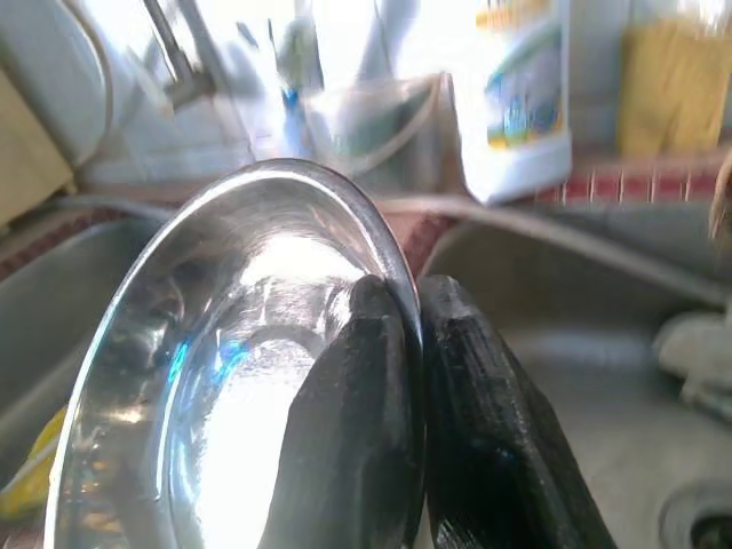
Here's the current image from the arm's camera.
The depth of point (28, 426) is 498 mm.
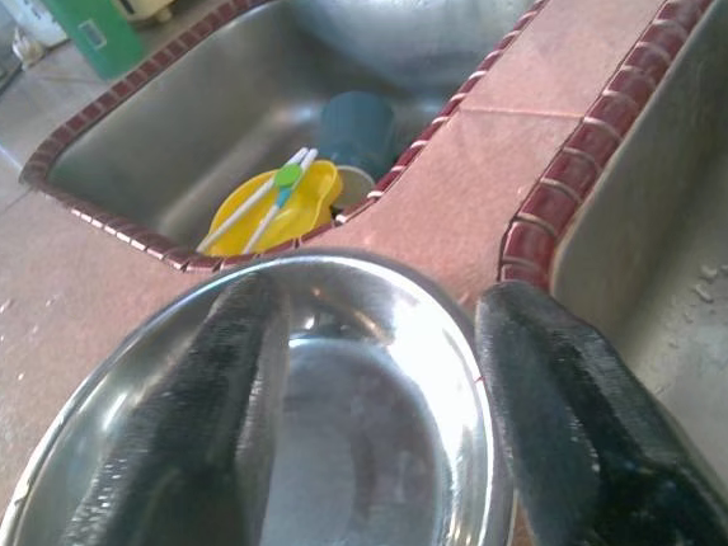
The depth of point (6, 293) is 298 mm.
